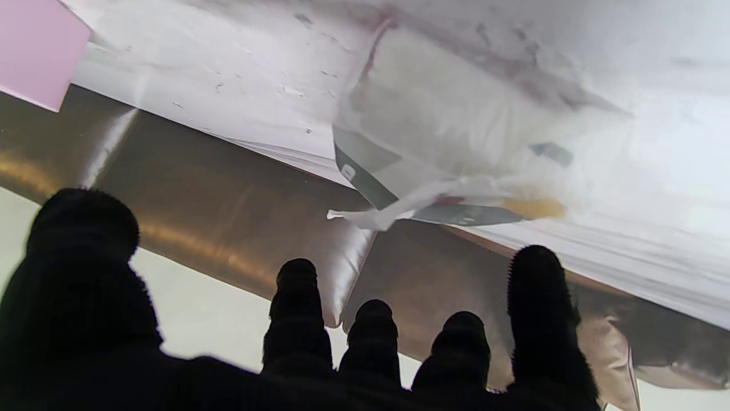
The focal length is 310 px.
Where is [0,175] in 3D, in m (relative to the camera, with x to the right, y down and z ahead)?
(-0.504, -0.049, 0.424)

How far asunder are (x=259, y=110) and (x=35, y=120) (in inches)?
17.47

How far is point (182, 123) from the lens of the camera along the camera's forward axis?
43.4 cm

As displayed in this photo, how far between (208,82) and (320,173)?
0.210m

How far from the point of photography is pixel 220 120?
0.325 m

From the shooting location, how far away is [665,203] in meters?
0.147

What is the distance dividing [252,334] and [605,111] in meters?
0.441

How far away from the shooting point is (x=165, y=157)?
1.457 feet

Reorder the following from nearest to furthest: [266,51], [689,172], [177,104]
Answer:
[689,172]
[266,51]
[177,104]

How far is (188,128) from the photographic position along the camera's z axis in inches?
17.79

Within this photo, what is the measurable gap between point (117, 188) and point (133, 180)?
24mm

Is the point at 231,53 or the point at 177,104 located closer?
the point at 231,53

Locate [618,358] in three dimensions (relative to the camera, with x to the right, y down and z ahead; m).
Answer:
(0.377, 0.216, 0.451)

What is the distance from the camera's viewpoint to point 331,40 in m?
0.121

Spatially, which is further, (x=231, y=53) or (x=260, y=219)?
(x=260, y=219)

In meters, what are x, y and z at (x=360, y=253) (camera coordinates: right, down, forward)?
(-0.001, 0.061, 0.445)

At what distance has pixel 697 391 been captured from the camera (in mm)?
452

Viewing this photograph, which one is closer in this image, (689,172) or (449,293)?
(689,172)

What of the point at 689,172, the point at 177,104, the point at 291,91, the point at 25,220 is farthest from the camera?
the point at 25,220

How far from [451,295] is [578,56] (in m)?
0.403

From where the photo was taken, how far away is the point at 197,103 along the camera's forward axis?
292 mm

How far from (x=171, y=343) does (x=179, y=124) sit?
0.305m

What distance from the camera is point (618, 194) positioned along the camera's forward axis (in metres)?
0.155
